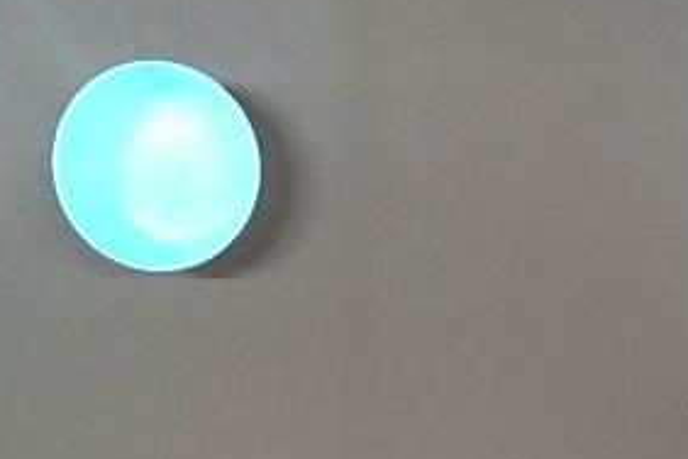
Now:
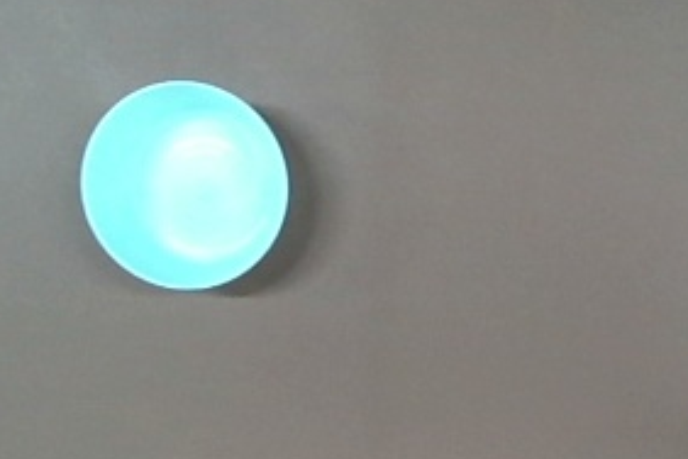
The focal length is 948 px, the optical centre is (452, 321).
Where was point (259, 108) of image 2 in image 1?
[231, 88]
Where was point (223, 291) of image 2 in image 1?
[198, 274]
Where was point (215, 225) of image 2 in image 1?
[190, 207]
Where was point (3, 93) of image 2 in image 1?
out of view
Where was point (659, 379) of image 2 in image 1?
[641, 355]
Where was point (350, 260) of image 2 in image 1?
[326, 239]
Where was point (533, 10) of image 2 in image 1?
out of view
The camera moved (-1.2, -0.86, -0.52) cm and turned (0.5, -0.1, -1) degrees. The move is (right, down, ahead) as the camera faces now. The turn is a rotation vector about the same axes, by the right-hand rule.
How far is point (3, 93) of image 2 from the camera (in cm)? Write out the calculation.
Match in image 1: out of view, so can't triangulate
Depth by eye ≈ 58.3 cm
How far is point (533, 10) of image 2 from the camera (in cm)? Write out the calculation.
Match in image 1: out of view, so can't triangulate
Depth by eye ≈ 57.3 cm
